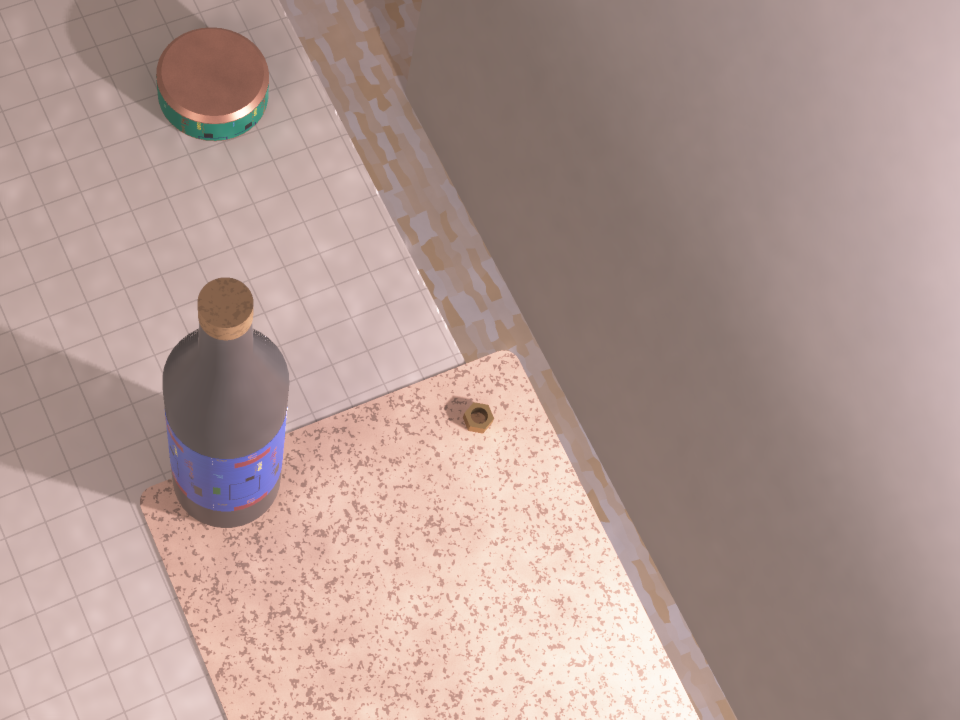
the bottle at pixel (225, 411) distance from the can at pixel (212, 84) - 373 mm.
Euclidean the nut at pixel (482, 410)–the point at (184, 438) - 272 mm.
sensor-to-nut at pixel (482, 410) distance - 1196 mm.
camera depth of the bottle at pixel (225, 411) - 955 mm.
Euclidean distance the point at (7, 475) to the point at (266, 91) - 348 mm.
depth to the can at pixel (212, 84) - 1236 mm.
line length the point at (222, 128) to the point at (633, 670) - 505 mm.
